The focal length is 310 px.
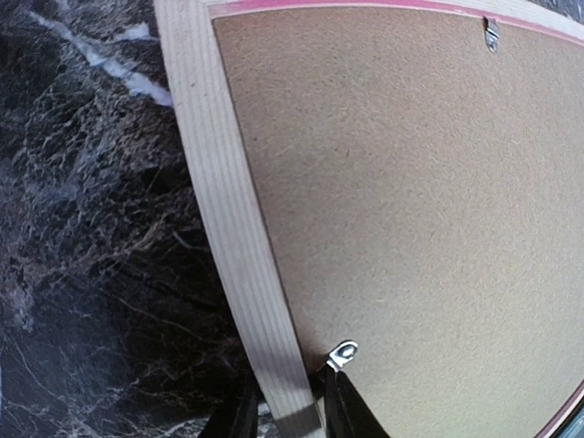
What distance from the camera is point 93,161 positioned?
82 millimetres

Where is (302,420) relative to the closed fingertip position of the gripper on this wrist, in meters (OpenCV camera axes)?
(0.004, 0.015, 0.000)

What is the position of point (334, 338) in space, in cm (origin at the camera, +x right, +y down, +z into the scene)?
(1.8, 4.1, 10.4)

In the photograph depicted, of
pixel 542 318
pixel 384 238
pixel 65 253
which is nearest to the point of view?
pixel 65 253

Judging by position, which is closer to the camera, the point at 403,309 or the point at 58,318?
the point at 58,318

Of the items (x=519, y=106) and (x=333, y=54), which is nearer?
(x=333, y=54)

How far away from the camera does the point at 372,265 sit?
105 mm

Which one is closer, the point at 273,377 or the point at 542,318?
the point at 273,377

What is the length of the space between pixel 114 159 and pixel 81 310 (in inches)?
1.97

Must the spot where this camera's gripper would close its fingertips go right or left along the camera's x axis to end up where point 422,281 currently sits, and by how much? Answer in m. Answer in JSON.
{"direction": "right", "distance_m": 0.051}

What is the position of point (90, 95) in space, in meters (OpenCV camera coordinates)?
(-0.060, -0.039, 0.080)

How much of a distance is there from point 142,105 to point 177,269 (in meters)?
0.052

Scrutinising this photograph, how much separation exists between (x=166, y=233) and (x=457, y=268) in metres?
0.112

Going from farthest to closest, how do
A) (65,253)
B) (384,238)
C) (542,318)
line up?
(542,318) → (384,238) → (65,253)

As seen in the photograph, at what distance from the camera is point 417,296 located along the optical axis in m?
0.111

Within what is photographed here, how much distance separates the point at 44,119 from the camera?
0.076 metres

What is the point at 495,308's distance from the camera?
126mm

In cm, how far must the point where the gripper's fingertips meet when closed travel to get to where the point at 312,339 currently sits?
1.8

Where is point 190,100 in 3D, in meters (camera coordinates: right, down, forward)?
(-0.025, -0.032, 0.078)

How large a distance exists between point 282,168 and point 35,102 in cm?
8.6

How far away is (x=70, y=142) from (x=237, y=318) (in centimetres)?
7.4

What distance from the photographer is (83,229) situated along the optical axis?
8.3 centimetres

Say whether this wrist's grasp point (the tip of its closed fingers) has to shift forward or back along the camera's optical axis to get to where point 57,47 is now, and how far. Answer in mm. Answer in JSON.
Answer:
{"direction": "back", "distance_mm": 19}

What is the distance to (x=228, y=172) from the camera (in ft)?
0.271

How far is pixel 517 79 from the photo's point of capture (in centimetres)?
12.0

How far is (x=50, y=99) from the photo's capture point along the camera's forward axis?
76 millimetres

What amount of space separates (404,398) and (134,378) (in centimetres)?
11.0
